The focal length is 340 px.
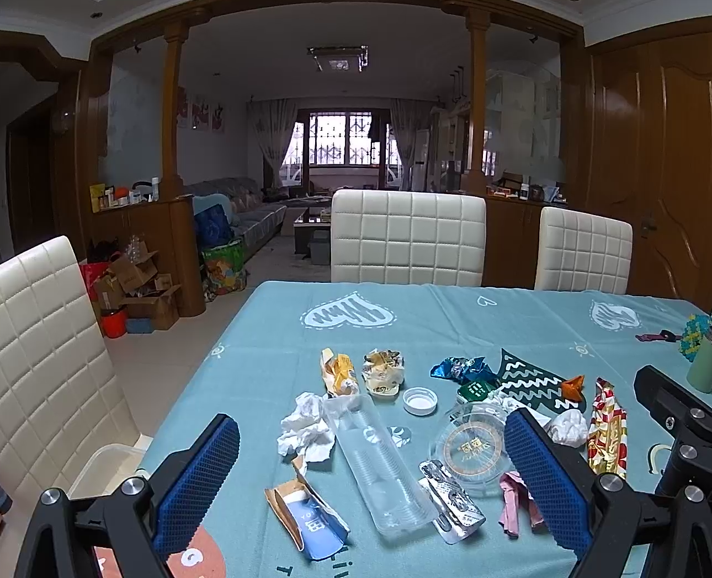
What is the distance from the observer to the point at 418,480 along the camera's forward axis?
27.6 centimetres

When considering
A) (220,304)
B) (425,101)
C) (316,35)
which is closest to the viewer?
(220,304)

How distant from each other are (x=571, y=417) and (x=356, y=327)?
0.360 m

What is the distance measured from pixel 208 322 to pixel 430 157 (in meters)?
4.361

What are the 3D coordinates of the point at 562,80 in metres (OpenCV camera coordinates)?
(1.540, -1.662, 1.889)

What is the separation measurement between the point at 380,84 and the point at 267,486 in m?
5.479

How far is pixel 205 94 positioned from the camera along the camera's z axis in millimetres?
3677

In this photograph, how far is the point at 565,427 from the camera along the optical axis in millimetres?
287

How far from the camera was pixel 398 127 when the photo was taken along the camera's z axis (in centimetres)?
517.8

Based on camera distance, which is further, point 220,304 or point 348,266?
point 220,304

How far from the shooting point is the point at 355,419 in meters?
0.355

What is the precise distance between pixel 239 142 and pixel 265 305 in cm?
539.2

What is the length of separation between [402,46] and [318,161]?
8.211 ft

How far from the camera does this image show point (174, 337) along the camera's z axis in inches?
79.36

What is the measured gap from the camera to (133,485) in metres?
0.062

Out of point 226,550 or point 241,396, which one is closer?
point 226,550

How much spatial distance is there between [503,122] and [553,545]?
2873 millimetres

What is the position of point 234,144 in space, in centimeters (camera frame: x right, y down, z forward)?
(-195.6, -235.0, 486.6)

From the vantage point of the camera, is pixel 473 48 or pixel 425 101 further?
pixel 425 101

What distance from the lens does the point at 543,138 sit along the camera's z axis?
87.16 inches

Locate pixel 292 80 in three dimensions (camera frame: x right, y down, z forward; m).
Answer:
(-0.974, -3.138, 4.326)

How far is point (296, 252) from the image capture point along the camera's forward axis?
3586mm

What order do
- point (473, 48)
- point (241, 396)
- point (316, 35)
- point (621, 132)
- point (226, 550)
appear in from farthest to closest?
point (316, 35) → point (473, 48) → point (621, 132) → point (241, 396) → point (226, 550)
